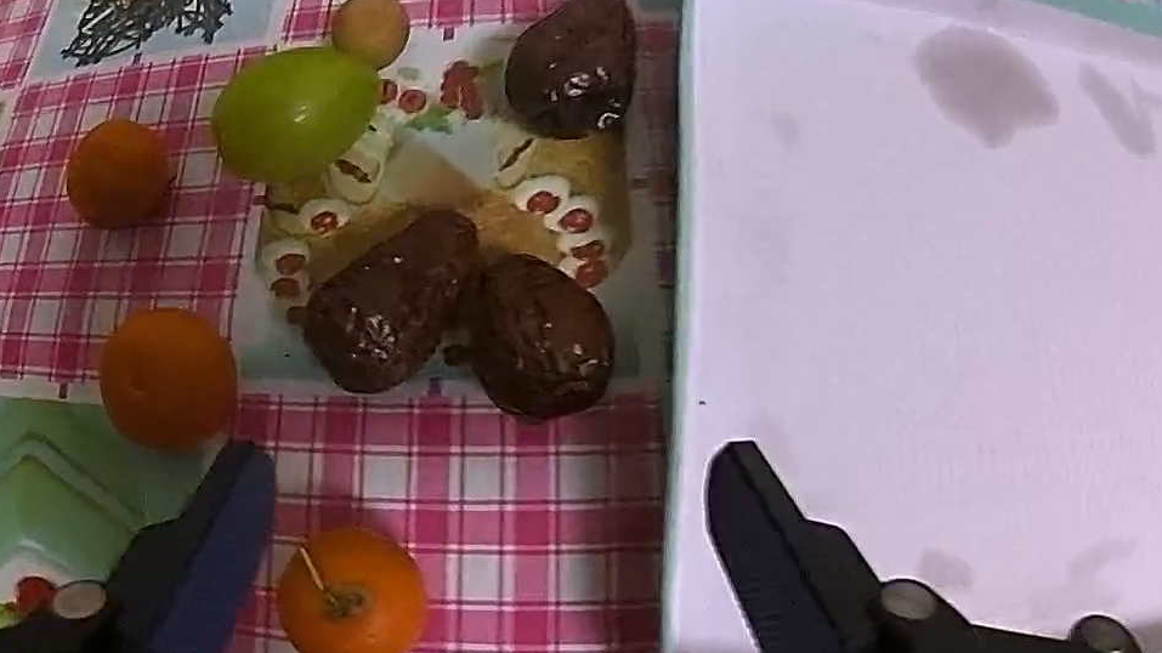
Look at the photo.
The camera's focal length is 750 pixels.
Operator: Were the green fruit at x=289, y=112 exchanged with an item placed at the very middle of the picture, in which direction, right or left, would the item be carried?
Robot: left
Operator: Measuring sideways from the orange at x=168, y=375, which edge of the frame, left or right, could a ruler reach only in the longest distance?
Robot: right
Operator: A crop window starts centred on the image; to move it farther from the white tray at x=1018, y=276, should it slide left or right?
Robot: left
